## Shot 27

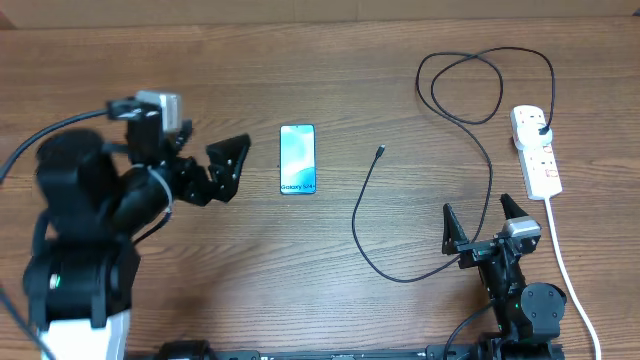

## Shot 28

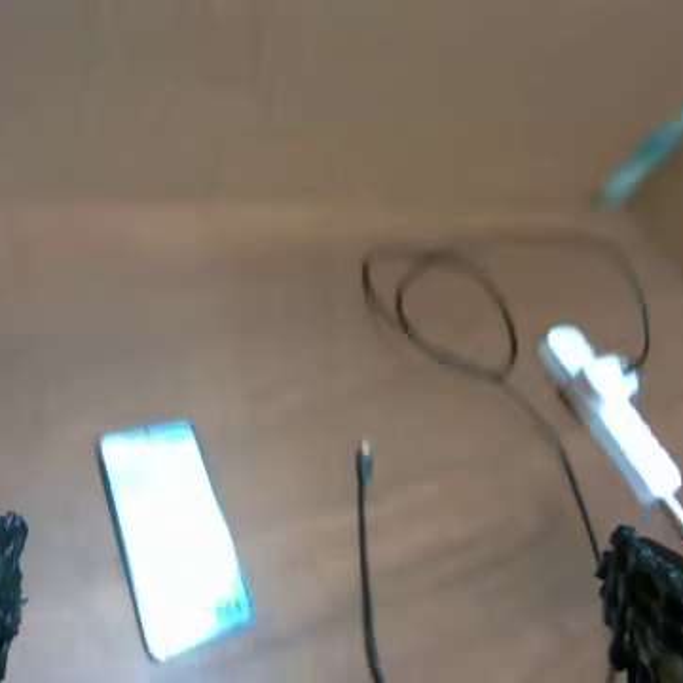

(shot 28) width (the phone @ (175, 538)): 79 mm
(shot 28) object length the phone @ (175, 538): 165 mm
